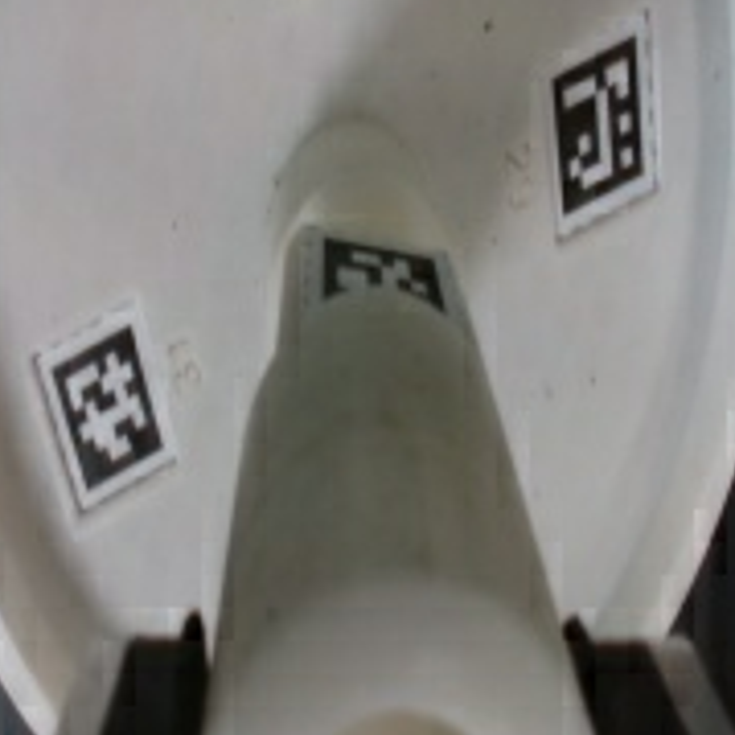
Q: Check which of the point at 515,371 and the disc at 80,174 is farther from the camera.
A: The point at 515,371
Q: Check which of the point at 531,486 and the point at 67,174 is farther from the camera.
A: The point at 531,486
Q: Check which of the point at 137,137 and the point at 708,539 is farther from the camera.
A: The point at 708,539
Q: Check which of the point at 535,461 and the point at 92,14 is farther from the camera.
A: The point at 535,461
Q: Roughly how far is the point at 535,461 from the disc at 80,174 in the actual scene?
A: Roughly 0.140 m
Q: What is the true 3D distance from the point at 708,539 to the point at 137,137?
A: Roughly 0.183 m
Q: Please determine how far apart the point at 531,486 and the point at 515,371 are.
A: Roughly 0.024 m
